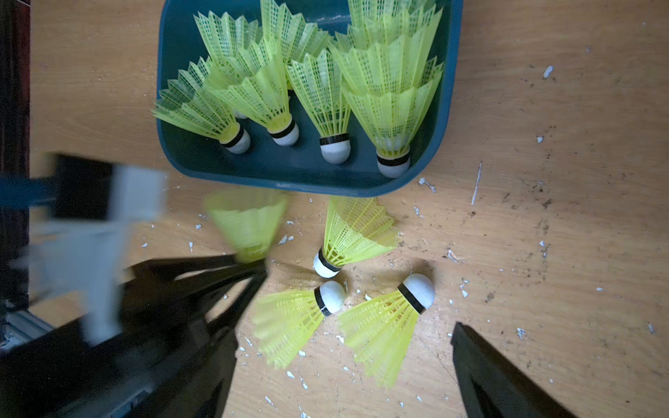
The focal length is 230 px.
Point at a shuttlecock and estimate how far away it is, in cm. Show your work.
Position in the image: (289, 315)
Endpoints: (271, 294), (313, 333)
Apparent span = √((313 - 271)² + (333 - 294)²) = 57 px
Real span ≈ 5.0 cm
Depth = focal length · real span / apparent span = 230 · 5.0 / 57 = 20.2 cm
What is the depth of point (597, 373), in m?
0.164
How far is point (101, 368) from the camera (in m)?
0.119
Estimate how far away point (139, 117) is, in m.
0.316
